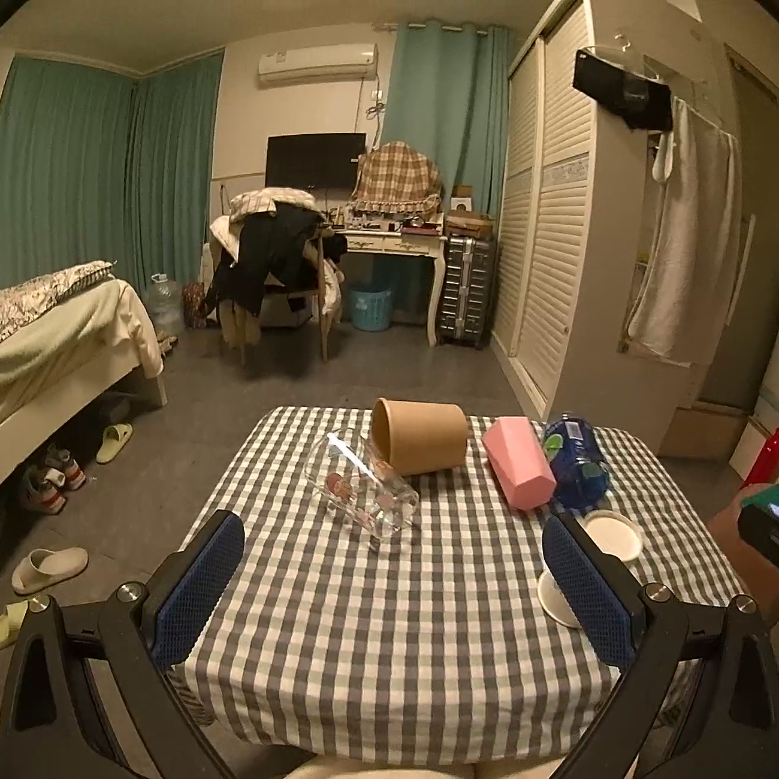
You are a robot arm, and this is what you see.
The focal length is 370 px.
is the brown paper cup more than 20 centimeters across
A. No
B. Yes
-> A
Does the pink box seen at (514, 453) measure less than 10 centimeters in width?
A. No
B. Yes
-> B
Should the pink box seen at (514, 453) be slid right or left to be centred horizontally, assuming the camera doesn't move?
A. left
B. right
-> A
